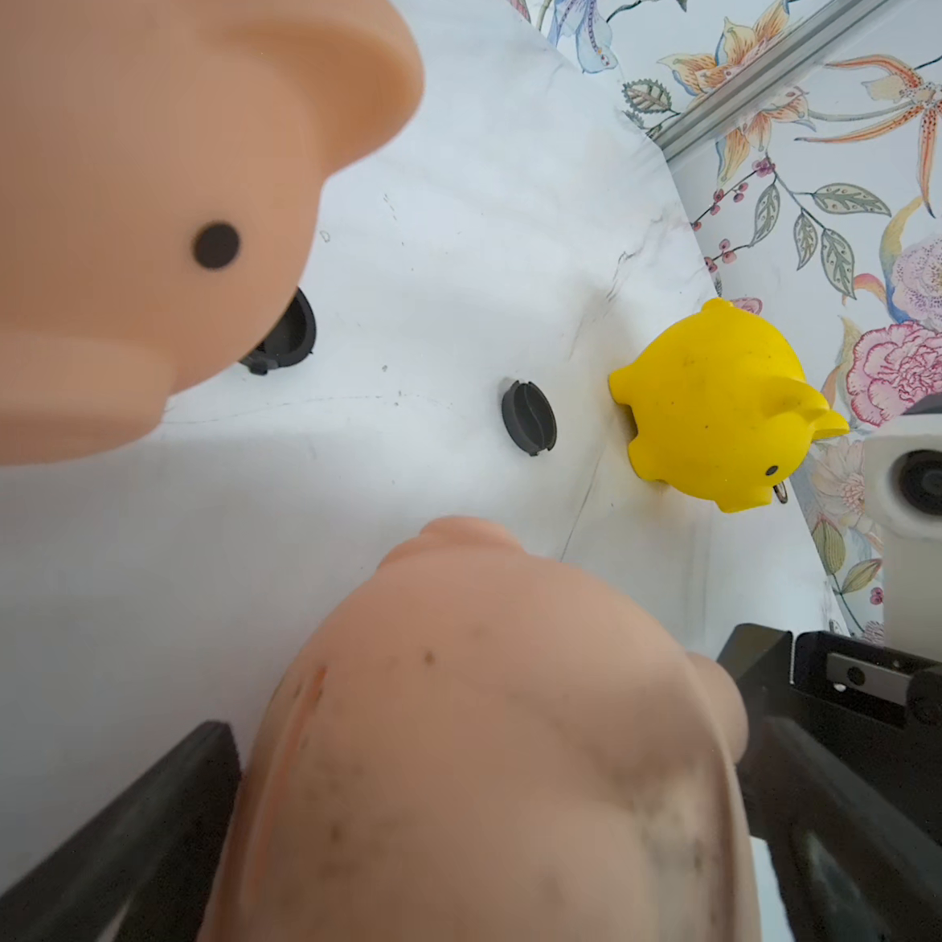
Operator: Give the two-axis move, ignoring depth, that centers the gripper on the peach-pink piggy bank at pixel (35, 163). Report lengths in millimeters. A rough figure will do. Answer in a sentence.
Robot: Centering the claw on the peach-pink piggy bank at pixel (35, 163) means moving it 51 millimetres to the left and 87 millimetres up.
Operator: How far must the fingertips go to be at the yellow piggy bank at pixel (732, 414)? Report lengths in millimeters. A rough figure will do. Answer in a sentence.
Robot: Measured at the fingertips, my distance to the yellow piggy bank at pixel (732, 414) is 249 millimetres.
Operator: The peach-pink piggy bank at pixel (35, 163) — depth? Report lengths in millimeters. A rough figure will do. Answer in a sentence.
Robot: The peach-pink piggy bank at pixel (35, 163) appears at a camera distance of 59 millimetres.
